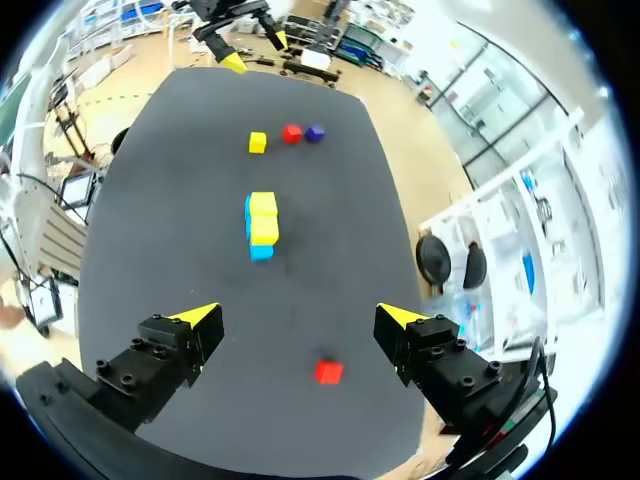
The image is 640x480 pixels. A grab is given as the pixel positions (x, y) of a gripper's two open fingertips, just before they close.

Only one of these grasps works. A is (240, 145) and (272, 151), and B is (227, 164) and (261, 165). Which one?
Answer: A

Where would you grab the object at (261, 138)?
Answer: [[244, 144], [268, 146]]

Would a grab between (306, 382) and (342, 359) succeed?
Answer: Yes

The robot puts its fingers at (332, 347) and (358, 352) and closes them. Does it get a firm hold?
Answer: No

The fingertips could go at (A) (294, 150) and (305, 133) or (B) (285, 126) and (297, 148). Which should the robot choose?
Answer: B

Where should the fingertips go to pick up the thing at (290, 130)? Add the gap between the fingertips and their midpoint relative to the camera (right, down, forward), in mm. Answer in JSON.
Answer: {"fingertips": [[278, 141], [304, 136]], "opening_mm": 71, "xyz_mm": [-30, -212, 444]}

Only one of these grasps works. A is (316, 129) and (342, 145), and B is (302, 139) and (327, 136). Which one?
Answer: B

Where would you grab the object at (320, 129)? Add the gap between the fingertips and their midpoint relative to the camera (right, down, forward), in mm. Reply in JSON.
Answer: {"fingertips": [[303, 130], [325, 141]], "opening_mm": 60, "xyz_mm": [21, -232, 471]}

